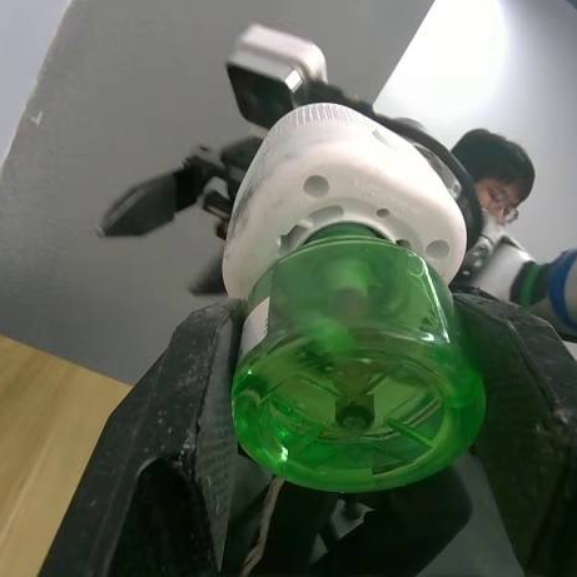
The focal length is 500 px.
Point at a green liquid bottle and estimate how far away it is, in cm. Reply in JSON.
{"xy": [359, 396], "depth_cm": 8.1}
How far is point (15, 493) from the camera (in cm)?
35.9
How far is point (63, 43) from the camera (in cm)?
61.2
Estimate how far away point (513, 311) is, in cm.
8.1
